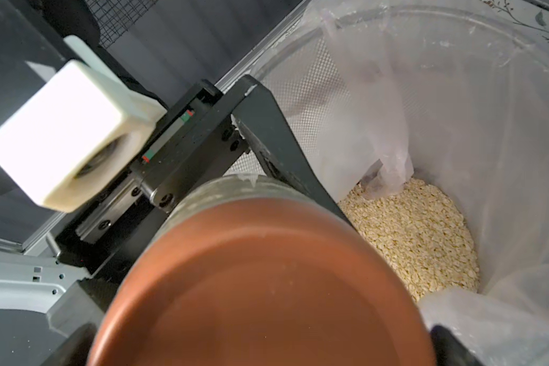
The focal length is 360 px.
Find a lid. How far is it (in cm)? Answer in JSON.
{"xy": [264, 358], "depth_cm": 7.4}
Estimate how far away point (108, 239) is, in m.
0.169
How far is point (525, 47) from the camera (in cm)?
22.9
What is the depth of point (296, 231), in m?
0.074
